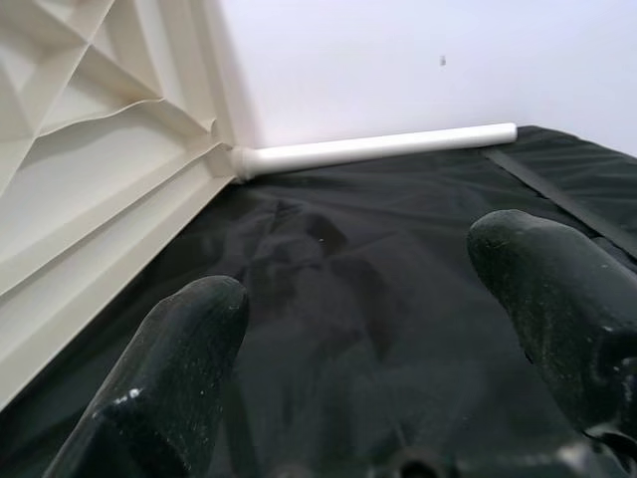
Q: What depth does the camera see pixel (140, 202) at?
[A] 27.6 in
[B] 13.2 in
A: B
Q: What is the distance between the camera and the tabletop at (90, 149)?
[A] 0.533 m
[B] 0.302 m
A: B
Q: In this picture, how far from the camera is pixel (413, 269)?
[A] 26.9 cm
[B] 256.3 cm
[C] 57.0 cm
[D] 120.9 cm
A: A
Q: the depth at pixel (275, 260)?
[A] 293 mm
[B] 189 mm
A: A
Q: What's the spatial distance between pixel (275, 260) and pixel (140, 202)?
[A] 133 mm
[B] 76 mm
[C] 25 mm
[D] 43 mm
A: A
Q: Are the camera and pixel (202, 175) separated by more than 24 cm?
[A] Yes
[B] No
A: A
